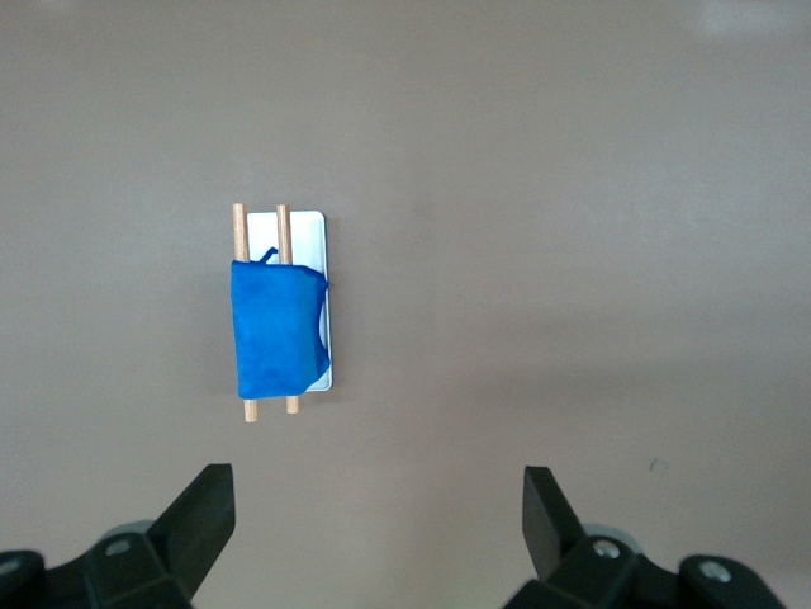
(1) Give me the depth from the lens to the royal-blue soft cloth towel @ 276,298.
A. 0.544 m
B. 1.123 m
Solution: A
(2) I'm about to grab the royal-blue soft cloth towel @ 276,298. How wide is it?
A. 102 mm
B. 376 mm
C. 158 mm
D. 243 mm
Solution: A
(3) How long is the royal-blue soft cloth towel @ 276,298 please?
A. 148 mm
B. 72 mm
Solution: A
